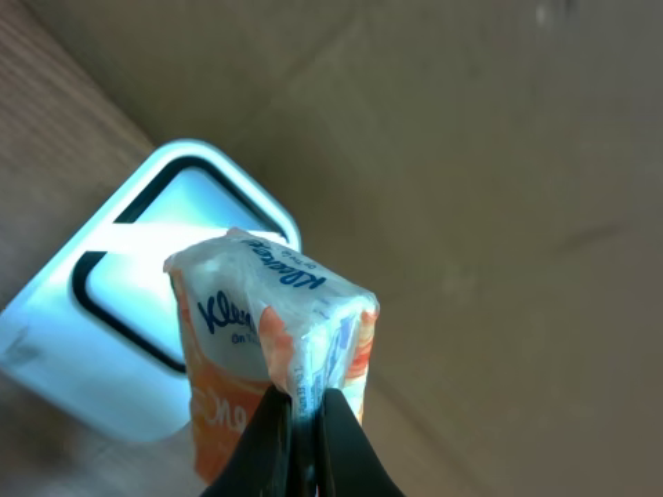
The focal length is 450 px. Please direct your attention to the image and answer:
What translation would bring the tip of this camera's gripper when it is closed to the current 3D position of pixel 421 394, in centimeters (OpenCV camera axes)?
(7.3, 7.6, 24.8)

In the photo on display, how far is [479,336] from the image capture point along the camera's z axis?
28.0 cm

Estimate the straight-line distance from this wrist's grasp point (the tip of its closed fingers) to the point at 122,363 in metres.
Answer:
0.123

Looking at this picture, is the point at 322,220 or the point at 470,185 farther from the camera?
the point at 322,220

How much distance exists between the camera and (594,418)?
278 millimetres

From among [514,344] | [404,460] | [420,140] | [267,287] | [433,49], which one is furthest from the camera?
[404,460]

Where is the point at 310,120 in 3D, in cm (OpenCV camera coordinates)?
(-1.2, -6.9, 24.2)

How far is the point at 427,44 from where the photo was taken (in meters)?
0.192

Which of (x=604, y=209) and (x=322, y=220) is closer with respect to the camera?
(x=604, y=209)

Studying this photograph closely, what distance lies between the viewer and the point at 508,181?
21.3cm

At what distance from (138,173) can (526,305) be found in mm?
210

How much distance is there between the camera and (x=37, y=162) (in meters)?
0.240

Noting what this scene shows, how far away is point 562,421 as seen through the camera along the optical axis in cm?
29.2

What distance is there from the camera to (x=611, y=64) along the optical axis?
16.7cm

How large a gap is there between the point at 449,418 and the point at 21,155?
335 millimetres

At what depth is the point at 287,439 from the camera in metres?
0.073

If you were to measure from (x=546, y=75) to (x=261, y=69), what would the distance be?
0.137 m

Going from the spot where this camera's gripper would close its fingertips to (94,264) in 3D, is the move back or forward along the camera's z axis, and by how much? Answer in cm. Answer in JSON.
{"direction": "forward", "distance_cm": 8.2}

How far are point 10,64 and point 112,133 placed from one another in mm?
64

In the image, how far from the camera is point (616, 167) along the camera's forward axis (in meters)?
0.188

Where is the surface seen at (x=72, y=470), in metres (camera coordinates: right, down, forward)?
(-0.123, 0.106, 0.207)

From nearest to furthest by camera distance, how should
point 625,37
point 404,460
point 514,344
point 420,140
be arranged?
point 625,37, point 420,140, point 514,344, point 404,460

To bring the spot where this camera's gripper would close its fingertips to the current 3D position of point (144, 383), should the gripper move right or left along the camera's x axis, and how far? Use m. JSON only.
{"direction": "left", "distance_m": 0.076}

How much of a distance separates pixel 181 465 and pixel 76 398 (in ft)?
0.241

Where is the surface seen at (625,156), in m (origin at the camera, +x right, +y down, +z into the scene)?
(0.118, -0.037, 0.184)

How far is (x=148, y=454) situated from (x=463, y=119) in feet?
0.752

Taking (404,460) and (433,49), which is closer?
(433,49)
